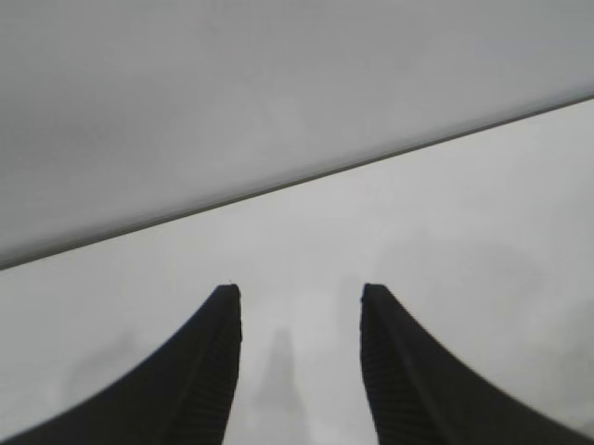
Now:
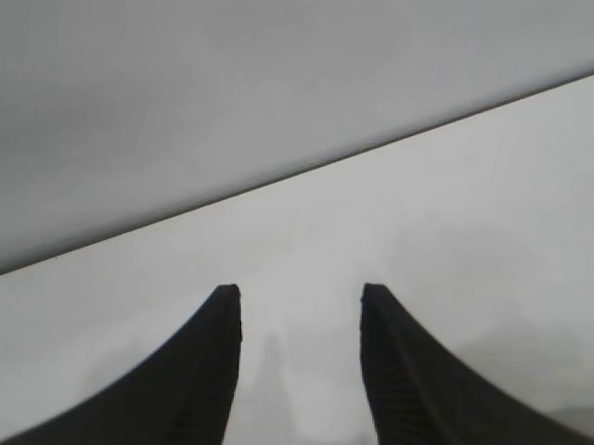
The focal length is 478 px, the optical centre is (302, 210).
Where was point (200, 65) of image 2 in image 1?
[235, 41]
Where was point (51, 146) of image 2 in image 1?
[59, 127]
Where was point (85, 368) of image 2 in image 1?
[84, 383]
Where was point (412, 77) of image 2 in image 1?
[461, 73]
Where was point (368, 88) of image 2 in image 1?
[413, 82]
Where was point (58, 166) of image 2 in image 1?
[65, 151]
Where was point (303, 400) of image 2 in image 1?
[329, 432]
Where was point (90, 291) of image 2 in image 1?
[93, 295]
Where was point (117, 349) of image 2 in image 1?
[121, 362]
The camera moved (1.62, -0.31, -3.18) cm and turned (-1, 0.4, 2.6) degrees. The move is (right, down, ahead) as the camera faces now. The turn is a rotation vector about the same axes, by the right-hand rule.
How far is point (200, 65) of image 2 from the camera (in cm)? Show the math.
Same point in image 1: (235, 41)
Lens distortion: small
With the camera's turn undone = (235, 41) rotated by (1, -0.4, -2.6) degrees = (223, 35)
Parallax in y = 35 − 65 = -30 px
Pixels from centre = 35 − 210 = -175 px
Depth = (focal length × move down − pixels from centre × move ahead) ÷ parallax = (478 × (-0.31) − (-175) × (-3.18)) ÷ (-30) = (-148.18 − 556.5) ÷ (-30) = -704.68 ÷ (-30) = 23.5 cm
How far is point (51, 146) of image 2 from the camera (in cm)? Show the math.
Same point in image 1: (59, 127)
Lens distortion: small
With the camera's turn undone = (59, 127) rotated by (1, -0.4, -2.6) degrees = (50, 129)
Parallax in y = 129 − 146 = -17 px
Pixels from centre = 129 − 210 = -81 px
Depth = (focal length × move down − pixels from centre × move ahead) ÷ parallax = (478 × (-0.31) − (-81) × (-3.18)) ÷ (-17) = (-148.18 − 257.58) ÷ (-17) = -405.76 ÷ (-17) = 23.9 cm
